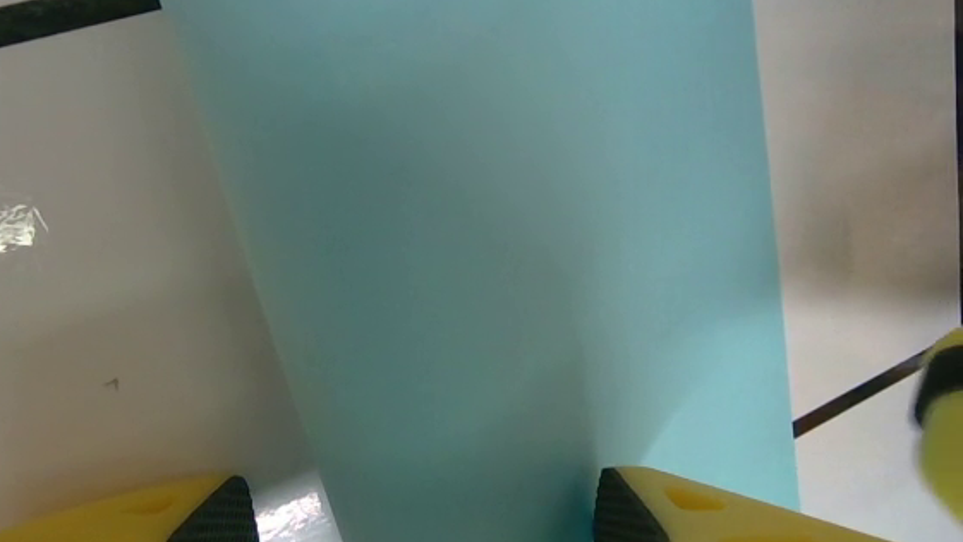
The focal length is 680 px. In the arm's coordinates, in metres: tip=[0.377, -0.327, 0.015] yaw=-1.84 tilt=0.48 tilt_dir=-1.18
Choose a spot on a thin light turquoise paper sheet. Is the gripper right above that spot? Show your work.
Thin light turquoise paper sheet: pixel (469, 48)
Where the gripper would land: (415, 490)
Error right in the image ≈ 0.008 m
Error up in the image ≈ 0.060 m
Image right, in the arm's axes = (cos(yaw), sin(yaw)) = (cos(-1.84), sin(-1.84)) = (-0.266, -0.964)
Image up, in the arm's axes = (-sin(yaw), cos(yaw)) = (0.964, -0.266)
Move = error right · image right + error up · image up = 0.008 · (-0.266, -0.964) + 0.060 · (0.964, -0.266) = (0.056, -0.024) m
New position = tip + move = (0.377, -0.327) + (0.056, -0.024) = (0.433, -0.351) m
Length of the move = √(0.056² + (-0.024)²) = 0.061 m
Lined up (within 0.02 m)? 0.061 ≥ 0.02, so no
